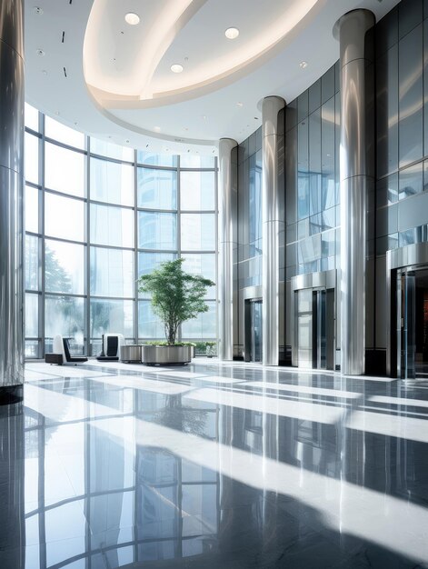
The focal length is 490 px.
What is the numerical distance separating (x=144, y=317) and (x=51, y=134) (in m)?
9.63

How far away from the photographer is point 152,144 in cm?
2175

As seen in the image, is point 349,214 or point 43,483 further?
point 349,214

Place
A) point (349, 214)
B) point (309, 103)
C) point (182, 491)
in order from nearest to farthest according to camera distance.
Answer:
point (182, 491) → point (349, 214) → point (309, 103)

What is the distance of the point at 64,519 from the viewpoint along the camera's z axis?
2.75 m

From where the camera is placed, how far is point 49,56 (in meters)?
13.7

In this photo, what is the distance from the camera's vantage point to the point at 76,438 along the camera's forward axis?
489 cm

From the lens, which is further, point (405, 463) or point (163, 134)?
point (163, 134)

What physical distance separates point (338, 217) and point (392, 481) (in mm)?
11586

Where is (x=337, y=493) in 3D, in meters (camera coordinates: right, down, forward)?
(0.81, 1.36, 3.20)

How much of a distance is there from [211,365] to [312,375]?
215 inches

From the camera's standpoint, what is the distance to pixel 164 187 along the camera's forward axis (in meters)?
25.8

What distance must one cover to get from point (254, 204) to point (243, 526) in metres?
17.9

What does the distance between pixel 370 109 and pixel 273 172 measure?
4.86m

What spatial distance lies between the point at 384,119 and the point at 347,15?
2.92m

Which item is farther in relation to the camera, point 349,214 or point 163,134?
point 163,134

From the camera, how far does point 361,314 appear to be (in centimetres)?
1227

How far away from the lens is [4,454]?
424cm

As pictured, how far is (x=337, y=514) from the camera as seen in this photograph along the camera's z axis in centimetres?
281

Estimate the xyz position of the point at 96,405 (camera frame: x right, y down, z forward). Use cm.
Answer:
(-171, 177, 715)

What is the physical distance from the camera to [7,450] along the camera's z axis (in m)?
4.41

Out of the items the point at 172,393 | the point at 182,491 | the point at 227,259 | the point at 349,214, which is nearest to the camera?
the point at 182,491

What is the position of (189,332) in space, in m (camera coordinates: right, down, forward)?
(-1.28, 2.50, 25.64)
